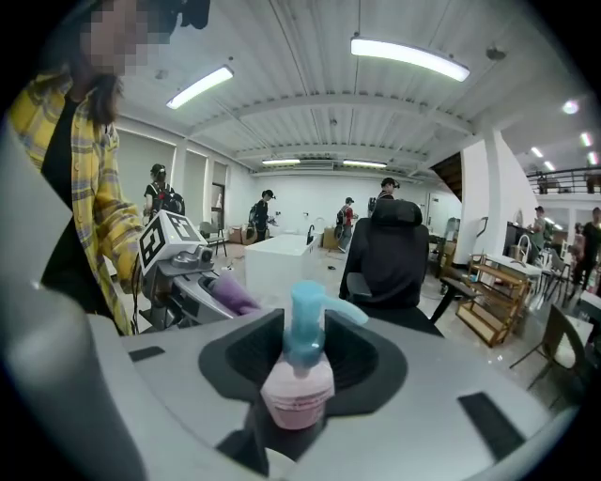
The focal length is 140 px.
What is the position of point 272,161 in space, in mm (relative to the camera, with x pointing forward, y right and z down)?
(3960, -946, -2470)

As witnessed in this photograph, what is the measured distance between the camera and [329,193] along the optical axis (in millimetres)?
4631

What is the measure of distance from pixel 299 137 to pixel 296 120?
693 mm

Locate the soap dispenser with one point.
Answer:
(299,386)

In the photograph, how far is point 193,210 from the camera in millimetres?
3299

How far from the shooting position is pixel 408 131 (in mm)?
2040

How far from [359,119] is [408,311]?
123.48 inches

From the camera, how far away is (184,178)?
2.81m

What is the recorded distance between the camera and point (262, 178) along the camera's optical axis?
521.4 centimetres

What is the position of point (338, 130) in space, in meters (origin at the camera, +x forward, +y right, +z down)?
(2.586, 0.760, -2.437)

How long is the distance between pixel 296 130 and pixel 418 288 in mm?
3585

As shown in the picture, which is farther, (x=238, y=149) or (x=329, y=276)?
(x=238, y=149)

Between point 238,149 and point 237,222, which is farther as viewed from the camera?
point 237,222

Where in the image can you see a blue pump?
(305, 325)

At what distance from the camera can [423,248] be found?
2.562ft

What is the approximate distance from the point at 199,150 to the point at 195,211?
5.525 ft

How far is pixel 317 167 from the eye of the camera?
4.36m

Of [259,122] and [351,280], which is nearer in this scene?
[351,280]

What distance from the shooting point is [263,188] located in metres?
5.30
